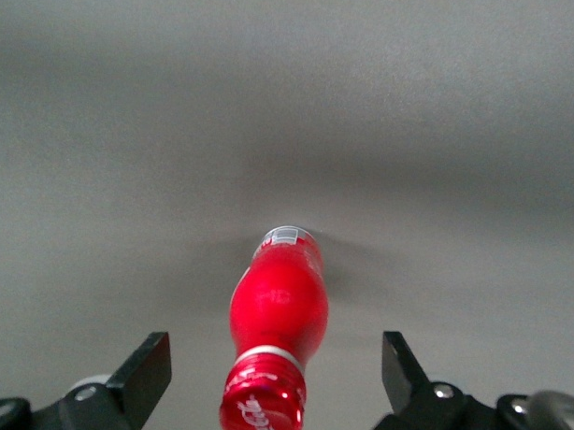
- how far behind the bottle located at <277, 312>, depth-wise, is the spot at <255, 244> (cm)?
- 13.8 centimeters
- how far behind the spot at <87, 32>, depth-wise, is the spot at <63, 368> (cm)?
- 4.4 centimeters
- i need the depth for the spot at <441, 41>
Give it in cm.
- 25.9 centimeters
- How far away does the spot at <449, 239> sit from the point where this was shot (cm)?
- 28.2 centimeters
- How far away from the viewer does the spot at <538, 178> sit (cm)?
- 27.2 centimeters
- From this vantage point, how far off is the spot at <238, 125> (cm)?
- 27.3 centimeters
